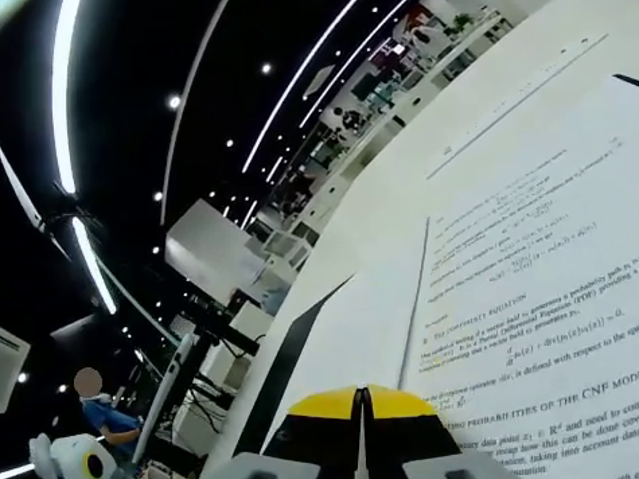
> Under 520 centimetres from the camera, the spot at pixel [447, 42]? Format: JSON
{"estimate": true}
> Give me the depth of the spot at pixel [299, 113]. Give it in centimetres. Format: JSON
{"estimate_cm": 568.5}
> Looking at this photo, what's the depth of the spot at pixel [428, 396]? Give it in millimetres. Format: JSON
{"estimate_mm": 105}
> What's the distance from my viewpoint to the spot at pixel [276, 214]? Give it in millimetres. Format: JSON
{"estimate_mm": 5476}
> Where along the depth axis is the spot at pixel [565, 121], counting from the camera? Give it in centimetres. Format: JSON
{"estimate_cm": 12.6}
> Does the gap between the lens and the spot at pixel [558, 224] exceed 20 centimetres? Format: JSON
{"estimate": false}
